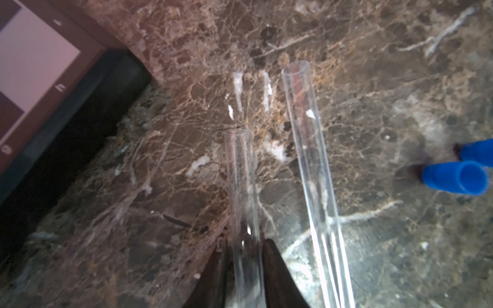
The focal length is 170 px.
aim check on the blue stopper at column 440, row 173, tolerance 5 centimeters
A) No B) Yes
A)
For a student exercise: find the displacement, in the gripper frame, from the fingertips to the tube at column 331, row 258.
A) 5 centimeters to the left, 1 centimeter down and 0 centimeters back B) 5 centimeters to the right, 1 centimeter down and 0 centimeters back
B)
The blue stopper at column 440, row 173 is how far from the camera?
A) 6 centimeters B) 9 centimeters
B)
